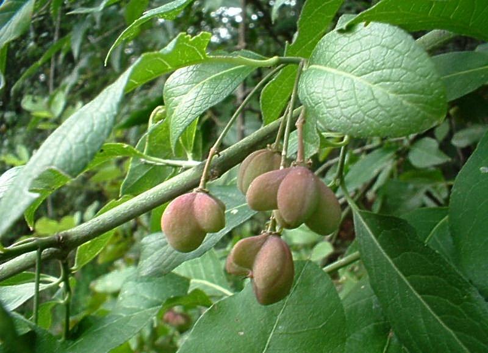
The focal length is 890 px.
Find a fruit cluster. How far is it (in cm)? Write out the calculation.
Position in the image: (261, 195)
Endpoints: (168, 240), (338, 201)
Span in the image = √((338 - 168)² + (240 - 201)²) = 174 px
Real span ≈ 3.7 cm
Distance from the camera = focal length · real span / span in the image = 890 · 3.7 / 174 = 18.9 cm
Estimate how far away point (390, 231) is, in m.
0.222
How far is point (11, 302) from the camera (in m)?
0.240
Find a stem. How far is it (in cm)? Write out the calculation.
Position in the image: (230, 124)
Endpoints: (198, 188), (280, 65)
Span in the image = √((280 - 198)² + (188 - 65)²) = 148 px
Real span ≈ 3.4 cm
Distance from the camera = focal length · real span / span in the image = 890 · 3.4 / 148 = 20.4 cm
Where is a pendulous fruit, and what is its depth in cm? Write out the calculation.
Position in the image: (272, 271)
Endpoints: (268, 304), (277, 236)
Span in the image = √((277 - 268)² + (304 - 236)²) = 69 px
Real span ≈ 1.5 cm
Distance from the camera = focal length · real span / span in the image = 890 · 1.5 / 69 = 19.3 cm
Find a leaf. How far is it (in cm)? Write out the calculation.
Position in the image: (275, 320)
Endpoints: (180, 347), (342, 308)
Span in the image = √((342 - 180)² + (347 - 308)²) = 167 px
Real span ≈ 4.0 cm
Distance from the camera = focal length · real span / span in the image = 890 · 4.0 / 167 = 21.3 cm
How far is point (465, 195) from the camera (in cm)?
22.0
